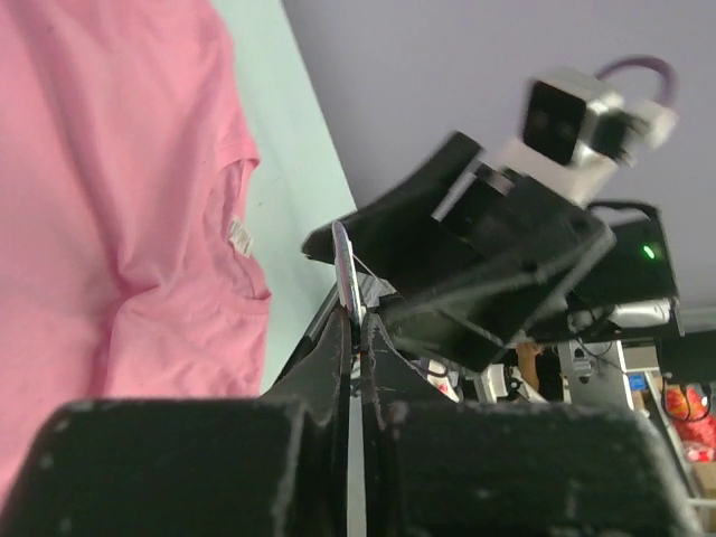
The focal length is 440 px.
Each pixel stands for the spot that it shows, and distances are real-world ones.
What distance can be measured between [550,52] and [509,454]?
740mm

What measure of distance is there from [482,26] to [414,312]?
0.611 m

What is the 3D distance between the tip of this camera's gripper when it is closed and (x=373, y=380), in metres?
0.060

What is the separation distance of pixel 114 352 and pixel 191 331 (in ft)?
0.280

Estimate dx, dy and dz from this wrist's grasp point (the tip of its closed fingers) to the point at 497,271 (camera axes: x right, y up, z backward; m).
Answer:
(0.066, 0.018, -0.057)

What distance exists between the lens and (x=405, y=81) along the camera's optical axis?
0.709 m

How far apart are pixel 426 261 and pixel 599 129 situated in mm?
119

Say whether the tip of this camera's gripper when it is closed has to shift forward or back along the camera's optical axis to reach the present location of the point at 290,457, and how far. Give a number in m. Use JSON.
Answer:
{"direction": "back", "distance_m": 0.115}

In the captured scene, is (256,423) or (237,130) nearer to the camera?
(256,423)

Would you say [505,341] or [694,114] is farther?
[694,114]

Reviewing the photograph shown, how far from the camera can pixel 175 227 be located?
0.362 metres

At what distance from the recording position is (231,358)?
0.412 meters

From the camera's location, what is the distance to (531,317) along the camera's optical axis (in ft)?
0.717

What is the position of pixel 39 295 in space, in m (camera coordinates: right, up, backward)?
(-0.198, -0.015, -0.266)

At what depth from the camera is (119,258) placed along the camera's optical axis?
1.033ft

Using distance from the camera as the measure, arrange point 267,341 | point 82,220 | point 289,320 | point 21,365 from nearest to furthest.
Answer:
point 21,365
point 82,220
point 267,341
point 289,320

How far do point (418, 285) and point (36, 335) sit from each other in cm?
23.3

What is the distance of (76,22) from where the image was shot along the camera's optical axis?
1.001ft

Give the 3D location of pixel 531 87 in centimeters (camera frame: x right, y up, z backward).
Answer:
(9.6, 10.4, -24.5)

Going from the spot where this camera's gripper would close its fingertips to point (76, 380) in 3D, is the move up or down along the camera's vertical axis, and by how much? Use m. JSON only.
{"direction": "down", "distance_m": 0.052}

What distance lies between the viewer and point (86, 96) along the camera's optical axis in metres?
0.302

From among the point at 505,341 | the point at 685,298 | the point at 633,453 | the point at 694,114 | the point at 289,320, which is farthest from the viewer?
the point at 685,298

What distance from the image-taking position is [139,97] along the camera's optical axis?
35.9cm

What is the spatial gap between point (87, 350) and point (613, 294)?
0.340m

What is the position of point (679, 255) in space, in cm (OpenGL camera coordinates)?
(54.3, 2.8, -73.9)

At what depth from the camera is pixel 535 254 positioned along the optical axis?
210mm
